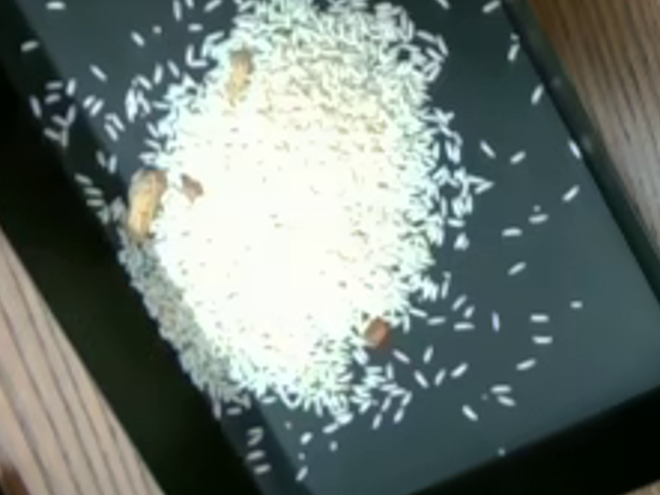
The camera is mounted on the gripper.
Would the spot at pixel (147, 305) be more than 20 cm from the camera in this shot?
Yep
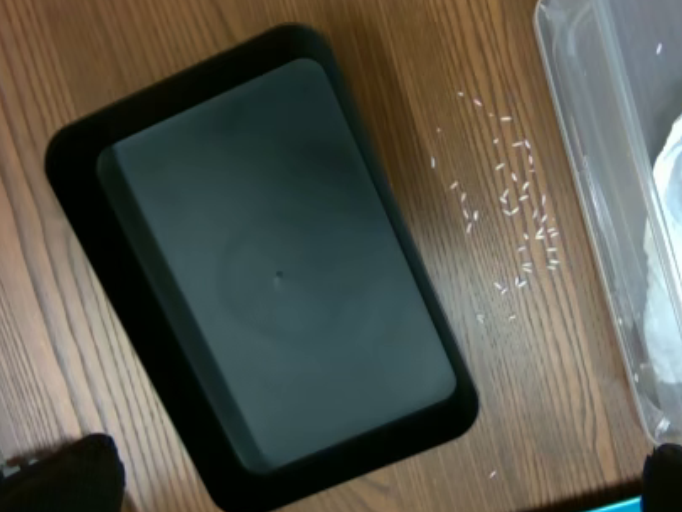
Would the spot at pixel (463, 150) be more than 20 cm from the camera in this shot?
Yep
